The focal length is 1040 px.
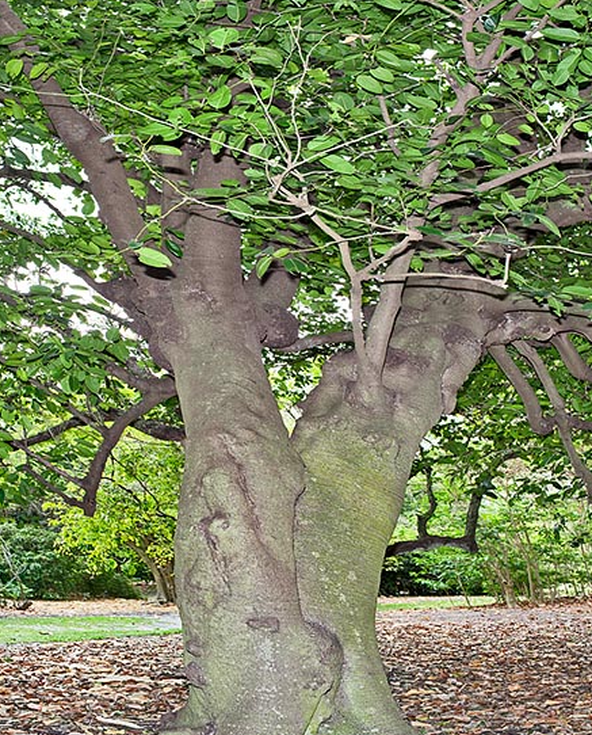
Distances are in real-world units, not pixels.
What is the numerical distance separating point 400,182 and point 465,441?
9.22 meters

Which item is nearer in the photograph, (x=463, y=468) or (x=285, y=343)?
(x=285, y=343)

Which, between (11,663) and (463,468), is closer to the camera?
(11,663)

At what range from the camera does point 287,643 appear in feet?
16.5

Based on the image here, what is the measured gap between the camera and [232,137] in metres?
4.08

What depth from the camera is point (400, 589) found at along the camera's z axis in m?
25.2

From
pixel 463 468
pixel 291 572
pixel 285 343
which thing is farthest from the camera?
pixel 463 468

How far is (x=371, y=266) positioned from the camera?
15.0 feet

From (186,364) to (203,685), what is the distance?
1801 mm

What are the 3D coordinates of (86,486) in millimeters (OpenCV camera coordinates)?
(-1488, 839, 7396)

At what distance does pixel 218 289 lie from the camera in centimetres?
619

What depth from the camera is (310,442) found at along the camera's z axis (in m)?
5.81

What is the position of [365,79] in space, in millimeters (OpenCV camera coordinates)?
(258, -1075, 3880)

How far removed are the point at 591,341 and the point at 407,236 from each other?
303 cm

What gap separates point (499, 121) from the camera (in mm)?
6927

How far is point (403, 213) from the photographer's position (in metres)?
4.39

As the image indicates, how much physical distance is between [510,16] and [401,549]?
4943mm

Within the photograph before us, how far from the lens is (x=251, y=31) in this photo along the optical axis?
4.53 meters

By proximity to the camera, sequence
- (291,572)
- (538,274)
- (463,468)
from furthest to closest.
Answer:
(463,468) > (538,274) > (291,572)

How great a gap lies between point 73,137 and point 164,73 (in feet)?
3.00

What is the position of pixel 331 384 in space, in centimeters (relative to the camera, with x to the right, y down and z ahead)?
(21, 10, 612)

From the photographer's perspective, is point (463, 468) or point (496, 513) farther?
point (496, 513)

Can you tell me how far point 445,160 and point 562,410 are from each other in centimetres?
374
